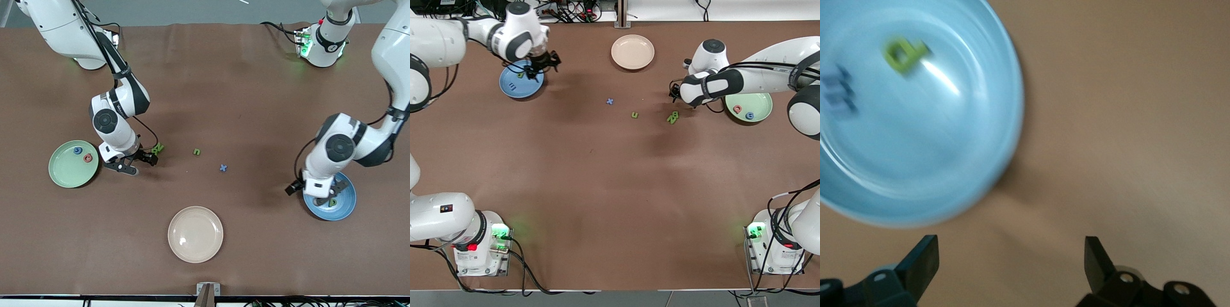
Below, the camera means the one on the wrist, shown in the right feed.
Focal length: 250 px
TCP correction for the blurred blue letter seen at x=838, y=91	14.4 centimetres to the left, 11.2 centimetres up
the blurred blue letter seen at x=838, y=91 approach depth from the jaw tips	4.7 centimetres
